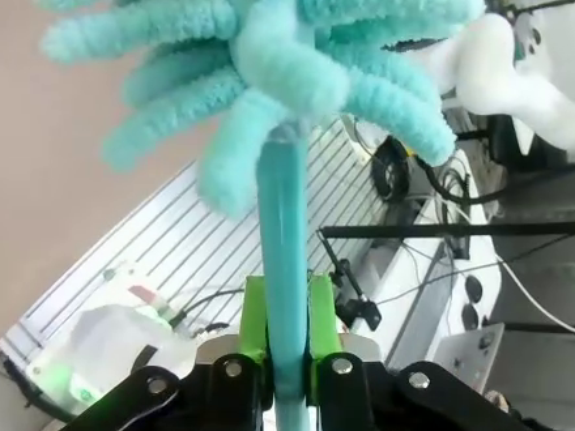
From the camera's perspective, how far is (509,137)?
238.7 cm

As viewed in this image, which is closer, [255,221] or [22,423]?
[22,423]

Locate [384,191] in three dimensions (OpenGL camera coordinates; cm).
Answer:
(25.1, 6.1, -120.2)

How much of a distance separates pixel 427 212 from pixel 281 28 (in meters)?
1.17

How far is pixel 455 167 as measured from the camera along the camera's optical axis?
4.200 ft

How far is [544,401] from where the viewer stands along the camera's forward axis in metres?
2.28

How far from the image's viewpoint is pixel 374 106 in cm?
8.3

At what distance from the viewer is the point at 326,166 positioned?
1036 mm

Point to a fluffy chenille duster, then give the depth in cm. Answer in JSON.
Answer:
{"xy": [268, 21], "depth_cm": 7.2}

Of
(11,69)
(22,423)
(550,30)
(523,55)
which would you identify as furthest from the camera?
(550,30)

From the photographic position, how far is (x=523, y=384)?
2.45 m

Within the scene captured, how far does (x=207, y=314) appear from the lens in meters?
0.78

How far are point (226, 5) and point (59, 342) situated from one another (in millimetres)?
657

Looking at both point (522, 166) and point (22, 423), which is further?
point (522, 166)

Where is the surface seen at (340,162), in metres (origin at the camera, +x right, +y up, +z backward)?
(0.121, 0.120, -1.071)

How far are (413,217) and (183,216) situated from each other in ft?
2.12

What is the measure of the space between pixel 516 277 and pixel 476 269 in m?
2.03

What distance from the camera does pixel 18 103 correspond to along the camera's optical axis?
0.45 meters
